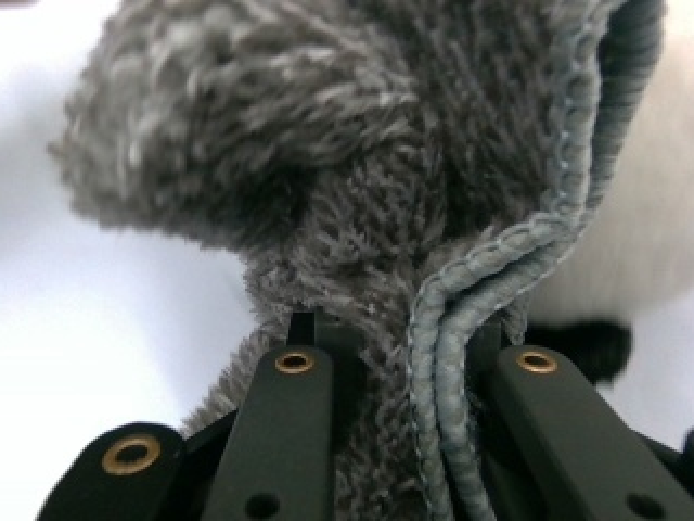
The spot at pixel (437, 493) is how far from the camera? I need it in cm. Reply in plain English. The scene depth at the spot at pixel (437, 493) is 7 centimetres.
depth check: the spot at pixel (14, 109) vs the spot at pixel (463, 365), which is farther
Reply in plain English. Between the spot at pixel (14, 109) and the spot at pixel (463, 365), the greater distance from the camera belongs to the spot at pixel (14, 109).
Give me the depth of the spot at pixel (7, 72). I need it in cm. Reply in plain English. From the lens, the spot at pixel (7, 72) is about 27 centimetres away.
For this image, is the camera closer to the spot at pixel (326, 187) or not, when compared with the spot at pixel (9, 161)? Yes
Is the spot at pixel (1, 29) less than 50 centimetres away from where the picture was taken? Yes
For the log: distance between the spot at pixel (9, 161) and the spot at pixel (7, 72)? I need it in cm. Reply in plain English. A straight line from the spot at pixel (9, 161) to the spot at pixel (7, 72) would be 8 centimetres long.
Say how far the spot at pixel (463, 365) is from the spot at pixel (326, 187). I need it in cm. Reply in plain English. The estimated distance from the spot at pixel (326, 187) to the spot at pixel (463, 365) is 4 centimetres.
I'm wondering how far the spot at pixel (1, 29) is from the spot at pixel (14, 109). I need it in cm. Reply in plain English. The distance from the spot at pixel (14, 109) to the spot at pixel (1, 29) is 10 centimetres.
